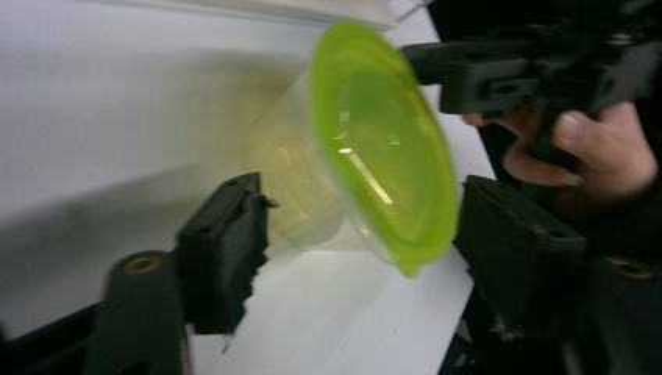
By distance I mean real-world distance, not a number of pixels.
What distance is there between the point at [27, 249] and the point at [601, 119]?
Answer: Looks like 10.9 inches.
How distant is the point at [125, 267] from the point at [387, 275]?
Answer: It's about 6.8 inches.
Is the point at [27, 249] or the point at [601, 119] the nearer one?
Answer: The point at [27, 249], by the look of it.
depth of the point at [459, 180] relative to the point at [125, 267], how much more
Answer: The point at [459, 180] is farther by 12.0 inches.
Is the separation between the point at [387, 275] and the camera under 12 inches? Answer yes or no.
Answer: yes
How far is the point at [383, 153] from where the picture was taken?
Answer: The camera is 5.4 inches from the point at [383, 153].
